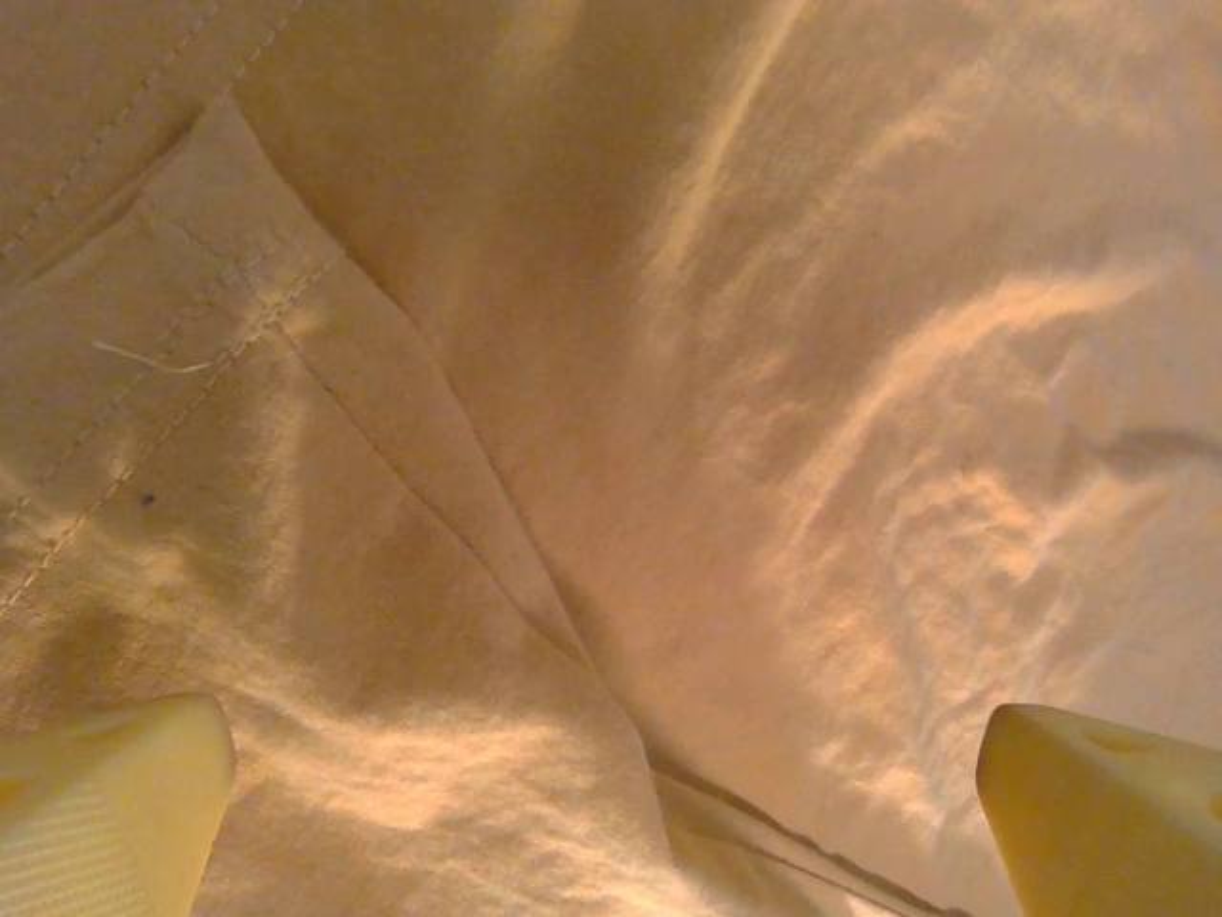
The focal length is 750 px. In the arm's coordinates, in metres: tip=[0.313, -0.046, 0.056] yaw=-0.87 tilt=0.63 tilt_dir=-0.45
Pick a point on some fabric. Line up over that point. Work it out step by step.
Fabric: pixel (690, 411)
Going straight down, the gripper lands at: (471, 624)
Gap right in the image: about 0.047 m
Gap up in the image: about 0.032 m
Image right, in the arm's axes = (cos(yaw), sin(yaw)) = (cos(-0.87), sin(-0.87)) = (0.645, -0.764)
Image up, in the arm's axes = (-sin(yaw), cos(yaw)) = (0.764, 0.645)
Move = gap right * image right + gap up * image up = 0.047 * (0.645, -0.764) + 0.032 * (0.764, 0.645) = (0.055, -0.015) m
Target = tip + move = (0.313, -0.046) + (0.055, -0.015) = (0.368, -0.061) m
Length of the move = sqrt(0.055^2 + (-0.015)^2) = 0.057 m
Already lined up (within 0.02 m)? 0.057 >= 0.02, so no
